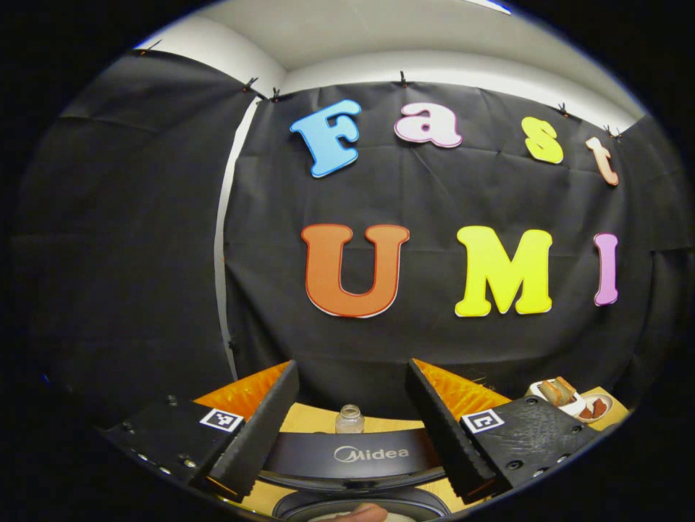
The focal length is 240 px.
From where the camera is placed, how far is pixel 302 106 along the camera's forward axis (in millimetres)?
691

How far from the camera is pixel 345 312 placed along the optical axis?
2.006 feet

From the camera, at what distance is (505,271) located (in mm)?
527

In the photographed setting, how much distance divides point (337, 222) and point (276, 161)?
1.136 feet

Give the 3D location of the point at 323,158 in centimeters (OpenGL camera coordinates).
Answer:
(-7.9, 36.7, -66.5)

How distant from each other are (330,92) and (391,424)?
1.295m

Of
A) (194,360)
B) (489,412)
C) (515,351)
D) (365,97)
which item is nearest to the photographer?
(489,412)

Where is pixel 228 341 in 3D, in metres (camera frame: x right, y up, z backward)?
(-0.420, -0.316, -0.686)

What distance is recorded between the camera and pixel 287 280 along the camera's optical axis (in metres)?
0.655

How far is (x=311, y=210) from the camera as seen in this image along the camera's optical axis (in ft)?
2.166

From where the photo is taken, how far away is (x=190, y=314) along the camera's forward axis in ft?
1.899

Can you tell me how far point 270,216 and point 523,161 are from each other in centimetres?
83.8

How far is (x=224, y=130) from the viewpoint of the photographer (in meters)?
0.613

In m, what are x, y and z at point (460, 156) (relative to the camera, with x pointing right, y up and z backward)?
(0.330, 0.356, -0.562)

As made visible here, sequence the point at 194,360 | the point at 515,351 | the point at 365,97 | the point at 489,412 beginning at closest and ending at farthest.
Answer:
the point at 489,412
the point at 515,351
the point at 194,360
the point at 365,97

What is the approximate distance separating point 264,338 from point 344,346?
0.855 feet

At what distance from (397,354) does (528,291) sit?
1.409ft

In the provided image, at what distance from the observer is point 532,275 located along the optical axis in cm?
50.3

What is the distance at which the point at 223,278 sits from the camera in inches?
27.38

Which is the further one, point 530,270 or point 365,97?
point 365,97

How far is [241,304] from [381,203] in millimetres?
557

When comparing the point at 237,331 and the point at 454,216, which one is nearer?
the point at 454,216

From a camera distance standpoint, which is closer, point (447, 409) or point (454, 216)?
point (447, 409)
